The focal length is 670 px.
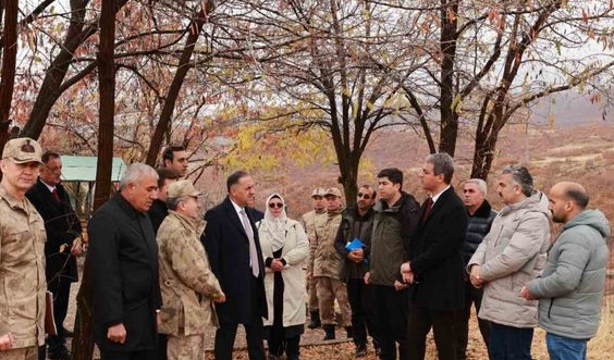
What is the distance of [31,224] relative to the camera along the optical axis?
3.95 m

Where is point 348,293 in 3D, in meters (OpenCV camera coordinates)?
(0.46, 1.25, 7.40)

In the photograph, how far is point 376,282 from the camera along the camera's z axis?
622 centimetres

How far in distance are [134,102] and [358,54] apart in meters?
6.46

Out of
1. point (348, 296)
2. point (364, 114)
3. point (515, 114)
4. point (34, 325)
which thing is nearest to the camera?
point (34, 325)

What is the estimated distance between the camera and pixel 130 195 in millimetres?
4428

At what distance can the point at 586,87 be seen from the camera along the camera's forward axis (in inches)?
278

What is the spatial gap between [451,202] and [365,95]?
154 inches

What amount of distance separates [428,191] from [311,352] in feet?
9.16

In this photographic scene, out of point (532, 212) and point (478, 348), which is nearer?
point (532, 212)

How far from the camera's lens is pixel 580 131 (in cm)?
7176

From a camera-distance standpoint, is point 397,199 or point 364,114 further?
point 364,114

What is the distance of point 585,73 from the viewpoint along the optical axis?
7074 millimetres

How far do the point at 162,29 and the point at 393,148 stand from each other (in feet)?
76.3

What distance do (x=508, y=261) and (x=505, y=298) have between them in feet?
0.97

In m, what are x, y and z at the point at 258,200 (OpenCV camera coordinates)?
(-2.75, 1.18, 38.19)

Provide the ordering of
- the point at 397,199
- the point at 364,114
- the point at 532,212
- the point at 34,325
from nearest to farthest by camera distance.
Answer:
the point at 34,325 → the point at 532,212 → the point at 397,199 → the point at 364,114

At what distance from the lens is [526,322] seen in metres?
4.78

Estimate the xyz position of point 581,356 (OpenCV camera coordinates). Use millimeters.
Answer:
(1857, 1192, 4491)

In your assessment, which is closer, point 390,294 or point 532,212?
point 532,212

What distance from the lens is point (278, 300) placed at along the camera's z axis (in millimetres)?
7096

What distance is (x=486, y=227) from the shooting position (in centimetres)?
625

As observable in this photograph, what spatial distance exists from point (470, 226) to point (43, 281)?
3910mm
